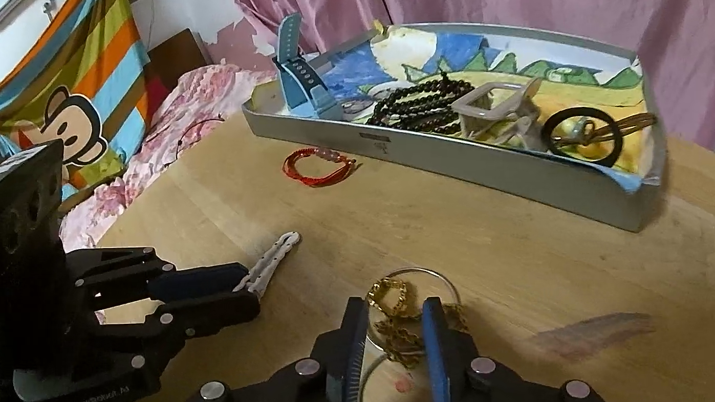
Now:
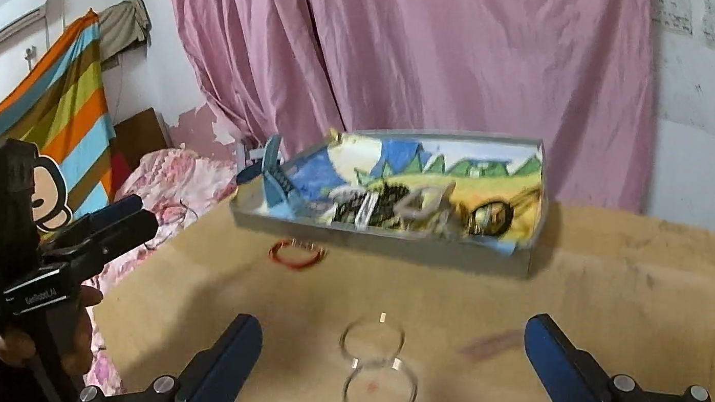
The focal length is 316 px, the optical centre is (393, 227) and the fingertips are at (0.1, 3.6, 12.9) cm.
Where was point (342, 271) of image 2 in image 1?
[376, 192]
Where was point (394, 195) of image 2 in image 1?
[453, 92]
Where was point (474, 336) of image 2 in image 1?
[560, 316]
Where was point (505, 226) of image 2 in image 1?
[615, 153]
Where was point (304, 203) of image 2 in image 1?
[334, 102]
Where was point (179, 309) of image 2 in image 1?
[177, 242]
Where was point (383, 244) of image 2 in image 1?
[435, 153]
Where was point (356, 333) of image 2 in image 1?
[388, 289]
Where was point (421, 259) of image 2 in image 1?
[487, 178]
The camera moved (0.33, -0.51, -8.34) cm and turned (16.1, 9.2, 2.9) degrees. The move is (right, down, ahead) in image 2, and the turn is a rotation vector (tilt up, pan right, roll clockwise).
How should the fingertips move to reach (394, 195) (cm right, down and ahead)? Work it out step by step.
Match in image 1: (453, 92)
Lens distortion: small
With the camera's turn undone = (453, 92) rotated by (-16.1, -9.2, -2.9) degrees = (395, 188)
Disparity in y = 188 − 195 = -7 px, too small to triangulate
Depth by eye ≈ 35.0 cm
Right of the camera = (x − centre x) × depth / focal length = (394 − 393) × 35.0 / 316 = 0.1 cm
Down from the camera = (y − centre y) × depth / focal length = (195 − 227) × 35.0 / 316 = -3.5 cm
Offset = (right, down, depth) − fingertips = (0.1, -3.5, 35.0) − (0.1, 3.6, 12.9) = (0.0, -7.1, 22.1) cm
Between the fingers? no
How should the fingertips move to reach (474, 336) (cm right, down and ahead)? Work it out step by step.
Match in image 1: (560, 316)
Lens distortion: large, but it has little effect on this depth
With the camera's turn undone = (560, 316) rotated by (-16.1, -9.2, -2.9) degrees = (522, 404)
Disparity in y = 404 − 336 = 68 px
Pixels from centre = 404 − 227 = 177 px
Depth = (focal length × move down − pixels from centre × move ahead) / disparity = (316 × (-0.51) − 177 × (-8.34)) / 68 = (-161.16 − (-1476.18)) / 68 = 1315.02 / 68 = 19.3 cm
Right of the camera ≈ 5.3 cm
Down from the camera ≈ 7.2 cm
Offset = (right, down, depth) − fingertips = (5.3, 7.2, 19.3) − (0.1, 3.6, 12.9) = (5.2, 3.6, 6.4) cm
Between the fingers? no
